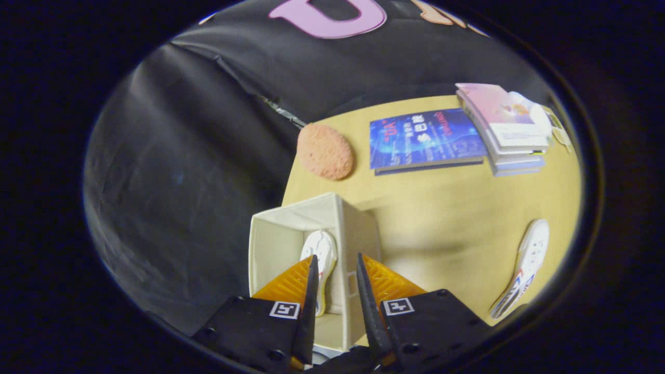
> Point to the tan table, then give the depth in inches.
column 441, row 218, 11 inches
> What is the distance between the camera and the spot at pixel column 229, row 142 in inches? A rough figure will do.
about 20 inches
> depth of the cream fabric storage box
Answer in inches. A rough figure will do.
about 13 inches
